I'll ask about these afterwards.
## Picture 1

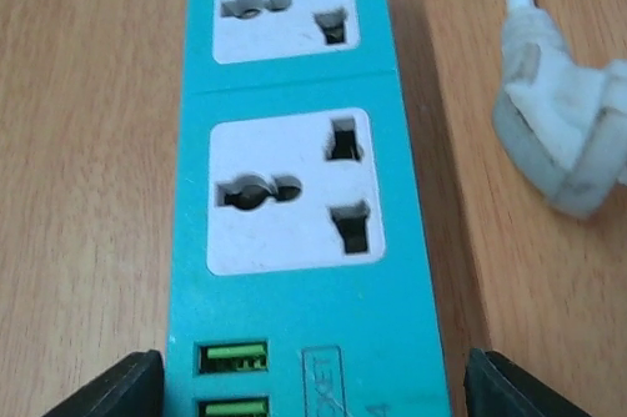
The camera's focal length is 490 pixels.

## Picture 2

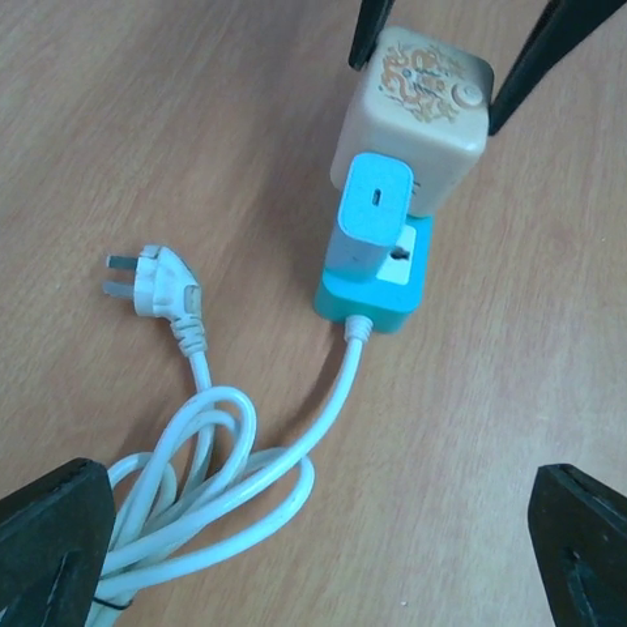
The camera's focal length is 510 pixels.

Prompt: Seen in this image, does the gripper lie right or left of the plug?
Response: left

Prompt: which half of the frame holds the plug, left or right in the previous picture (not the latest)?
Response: right

